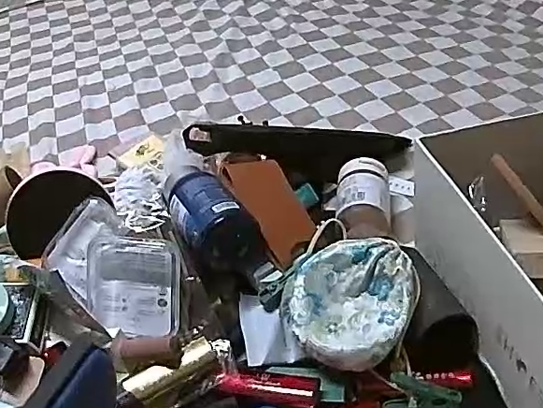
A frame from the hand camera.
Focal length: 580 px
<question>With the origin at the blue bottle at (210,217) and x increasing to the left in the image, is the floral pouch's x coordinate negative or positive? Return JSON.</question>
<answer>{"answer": "negative"}</answer>
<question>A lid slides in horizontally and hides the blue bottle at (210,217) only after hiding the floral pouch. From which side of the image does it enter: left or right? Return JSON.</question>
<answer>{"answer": "right"}</answer>
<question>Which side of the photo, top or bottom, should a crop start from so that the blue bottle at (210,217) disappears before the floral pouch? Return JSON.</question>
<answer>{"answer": "top"}</answer>
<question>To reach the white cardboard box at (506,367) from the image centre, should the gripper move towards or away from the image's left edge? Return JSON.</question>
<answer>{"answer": "away from"}</answer>
